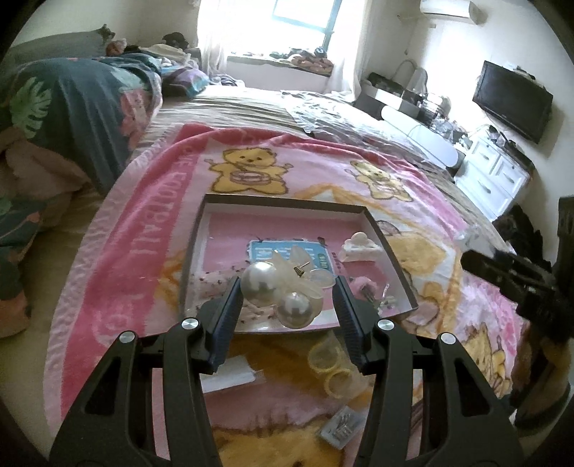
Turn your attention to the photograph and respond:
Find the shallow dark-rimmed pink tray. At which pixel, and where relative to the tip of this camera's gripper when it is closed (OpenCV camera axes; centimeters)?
(388,253), offset (16.9, 0.6, 20.9)

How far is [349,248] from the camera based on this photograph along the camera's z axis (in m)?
0.33

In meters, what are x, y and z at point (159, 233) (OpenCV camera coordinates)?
(-0.203, 0.007, 0.310)

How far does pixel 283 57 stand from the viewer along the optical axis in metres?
2.18

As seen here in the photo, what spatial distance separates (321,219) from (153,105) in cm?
46.4

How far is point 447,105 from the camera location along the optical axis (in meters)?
1.56

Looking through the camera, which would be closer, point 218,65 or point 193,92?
point 193,92

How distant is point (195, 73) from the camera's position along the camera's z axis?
0.99m

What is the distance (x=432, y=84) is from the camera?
1.68 meters

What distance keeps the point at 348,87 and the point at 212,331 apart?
9.601 ft

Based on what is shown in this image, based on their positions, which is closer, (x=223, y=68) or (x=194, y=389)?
(x=194, y=389)

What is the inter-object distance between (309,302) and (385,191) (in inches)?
21.58

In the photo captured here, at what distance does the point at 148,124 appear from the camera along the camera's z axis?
384 millimetres

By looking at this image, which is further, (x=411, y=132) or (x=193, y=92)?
(x=411, y=132)

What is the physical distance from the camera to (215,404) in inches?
6.36

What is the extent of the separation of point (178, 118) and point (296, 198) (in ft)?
2.08

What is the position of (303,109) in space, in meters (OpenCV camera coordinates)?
(0.088, -0.627, 1.039)

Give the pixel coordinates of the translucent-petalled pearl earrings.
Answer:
[276, 287]

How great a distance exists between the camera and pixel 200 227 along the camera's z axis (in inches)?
12.41
